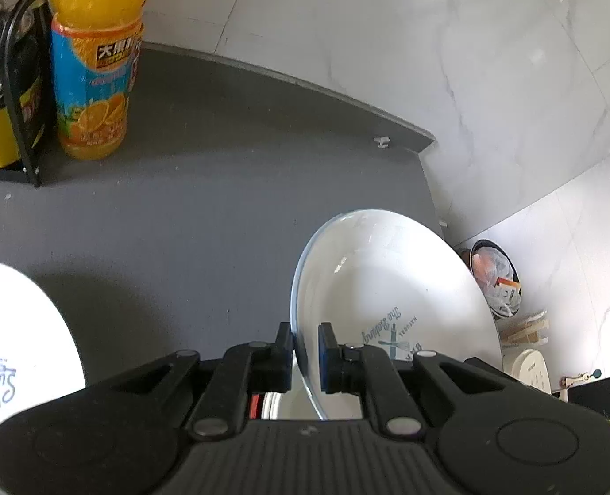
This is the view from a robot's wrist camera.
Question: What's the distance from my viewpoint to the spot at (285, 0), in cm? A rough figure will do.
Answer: 32 cm

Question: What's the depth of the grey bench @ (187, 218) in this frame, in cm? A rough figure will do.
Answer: 33 cm

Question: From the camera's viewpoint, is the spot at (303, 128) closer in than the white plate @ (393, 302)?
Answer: Nope

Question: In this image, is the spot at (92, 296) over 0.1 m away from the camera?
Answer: Yep

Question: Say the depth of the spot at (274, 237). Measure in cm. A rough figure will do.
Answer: 37 cm

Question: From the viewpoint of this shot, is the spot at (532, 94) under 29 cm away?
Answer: Nope

